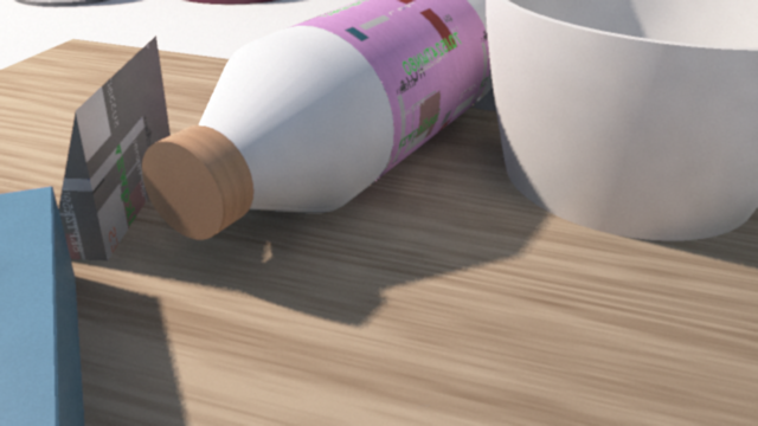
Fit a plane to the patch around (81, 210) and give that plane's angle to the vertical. about 0 deg
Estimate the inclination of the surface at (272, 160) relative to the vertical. about 15 deg
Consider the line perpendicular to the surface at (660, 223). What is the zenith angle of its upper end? about 75 deg
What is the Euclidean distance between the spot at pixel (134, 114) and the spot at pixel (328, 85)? about 2.8 inches
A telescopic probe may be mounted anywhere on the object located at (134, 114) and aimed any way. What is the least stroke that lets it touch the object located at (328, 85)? about 0.6 inches
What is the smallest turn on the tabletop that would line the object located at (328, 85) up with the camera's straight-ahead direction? about 30 deg
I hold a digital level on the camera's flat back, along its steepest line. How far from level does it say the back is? about 59 deg
